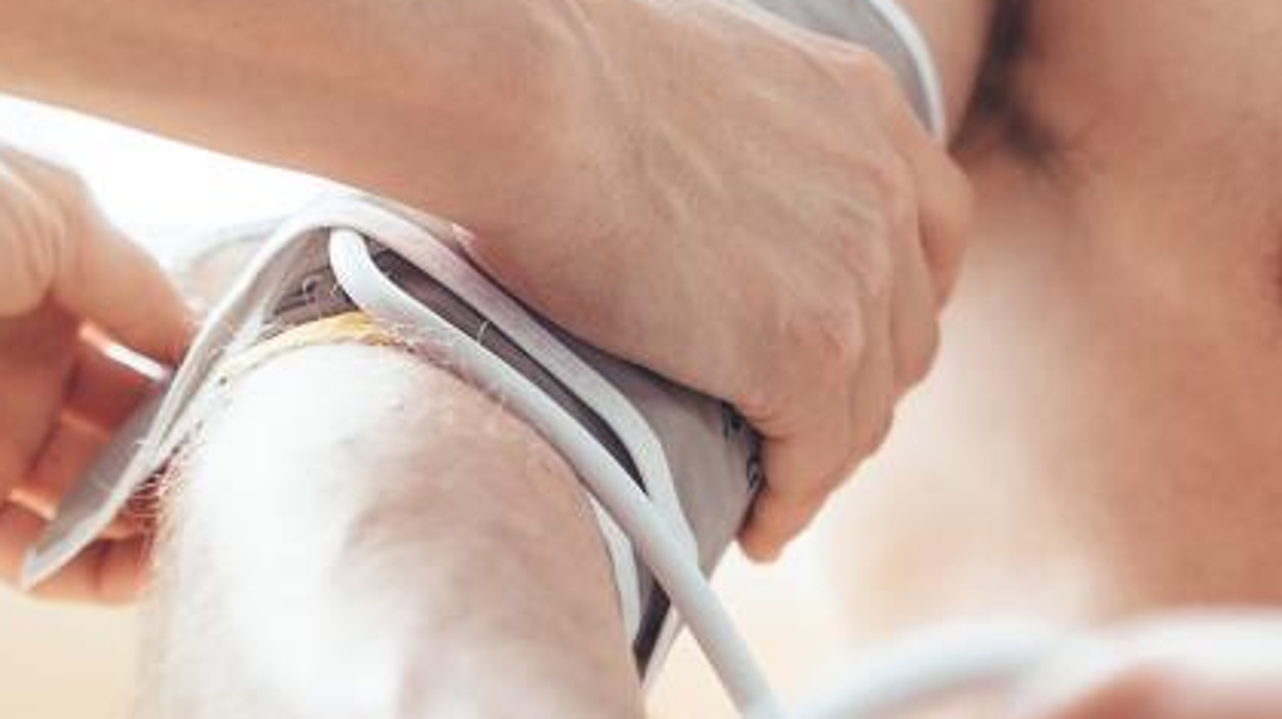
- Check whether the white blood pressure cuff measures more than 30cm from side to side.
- no
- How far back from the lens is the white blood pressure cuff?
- 101.6cm
